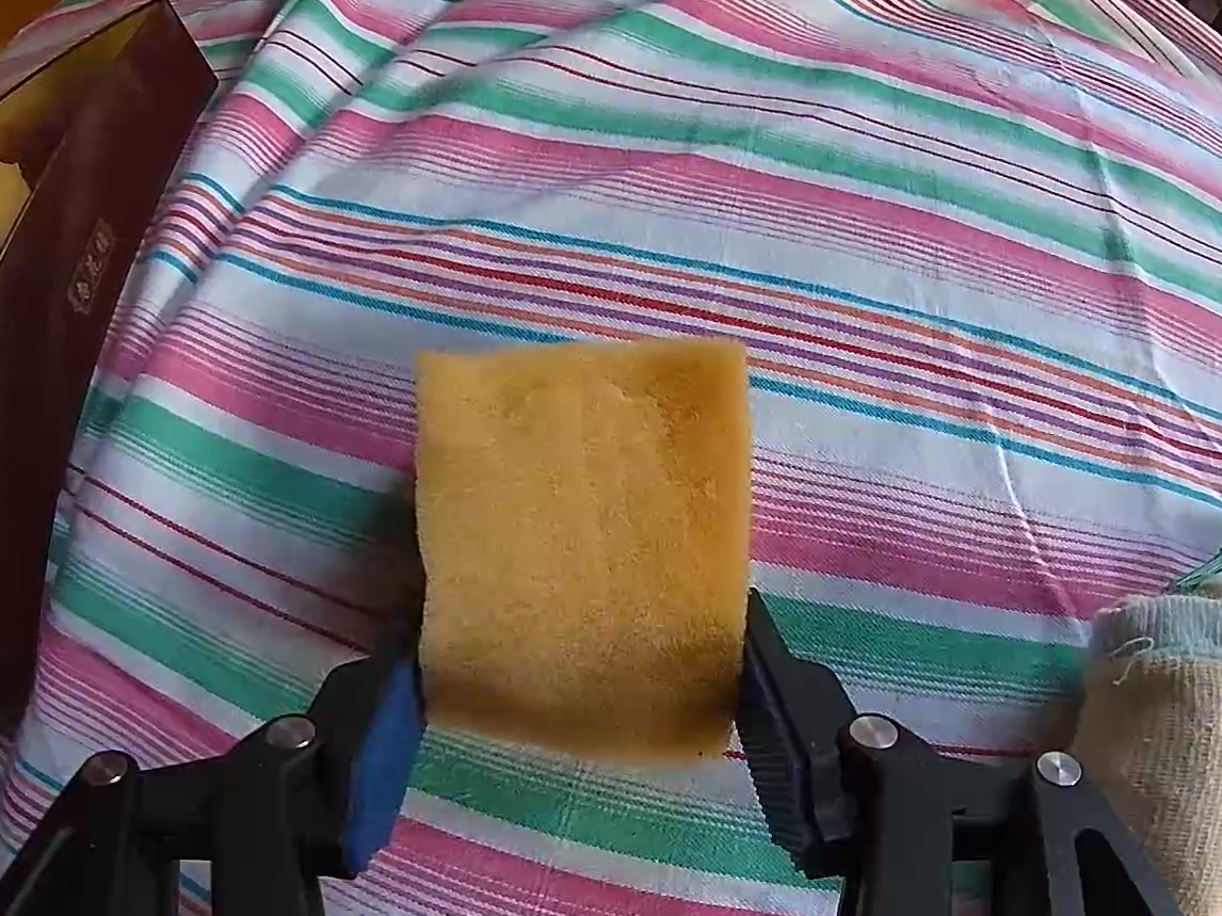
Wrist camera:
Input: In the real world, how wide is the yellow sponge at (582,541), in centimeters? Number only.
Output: 5.2
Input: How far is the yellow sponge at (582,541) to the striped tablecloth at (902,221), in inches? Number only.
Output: 5.3
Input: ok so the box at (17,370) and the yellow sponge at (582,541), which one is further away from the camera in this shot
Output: box
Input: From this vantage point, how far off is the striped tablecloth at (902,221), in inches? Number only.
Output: 6.4
